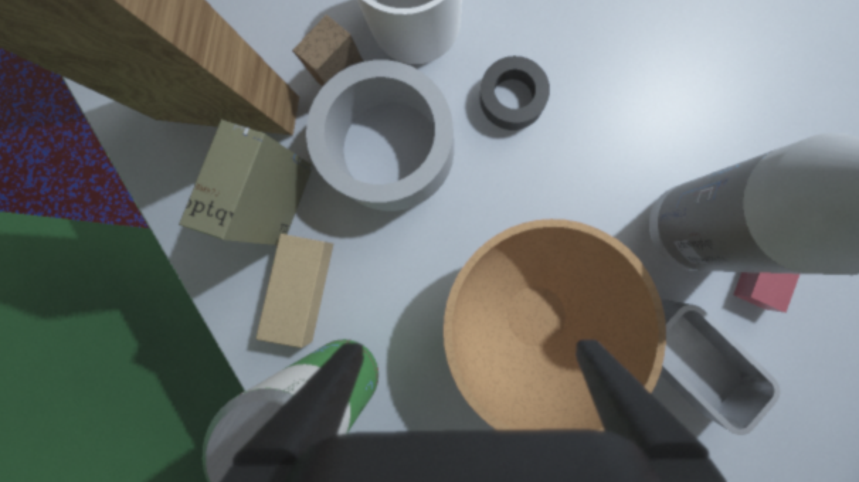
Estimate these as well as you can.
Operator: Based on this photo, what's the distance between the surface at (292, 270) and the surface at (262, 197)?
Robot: 5.8cm
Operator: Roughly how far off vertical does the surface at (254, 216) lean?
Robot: 0°
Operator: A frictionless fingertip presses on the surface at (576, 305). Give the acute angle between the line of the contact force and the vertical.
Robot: 38°
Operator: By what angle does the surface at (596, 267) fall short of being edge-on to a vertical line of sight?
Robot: 32°
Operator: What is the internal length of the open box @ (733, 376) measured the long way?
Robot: 7.9cm
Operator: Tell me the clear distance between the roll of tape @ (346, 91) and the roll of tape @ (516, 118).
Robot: 2.9cm
